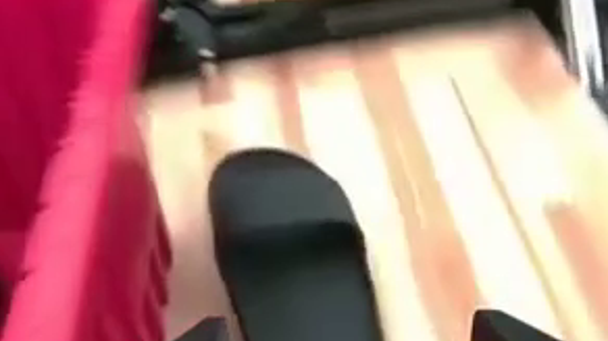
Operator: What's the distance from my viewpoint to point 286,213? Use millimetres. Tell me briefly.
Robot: The distance between the lens and point 286,213 is 423 mm.
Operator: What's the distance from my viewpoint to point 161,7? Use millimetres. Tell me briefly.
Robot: The distance between the lens and point 161,7 is 613 mm.
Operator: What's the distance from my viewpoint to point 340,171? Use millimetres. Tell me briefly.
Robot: The distance between the lens and point 340,171 is 533 mm.
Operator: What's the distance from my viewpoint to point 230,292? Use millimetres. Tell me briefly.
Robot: The distance between the lens and point 230,292 is 421 mm.
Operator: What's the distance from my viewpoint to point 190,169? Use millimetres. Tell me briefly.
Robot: The distance between the lens and point 190,169 is 549 mm.
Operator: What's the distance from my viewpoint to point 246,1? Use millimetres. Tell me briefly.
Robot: The distance between the lens and point 246,1 is 693 mm.
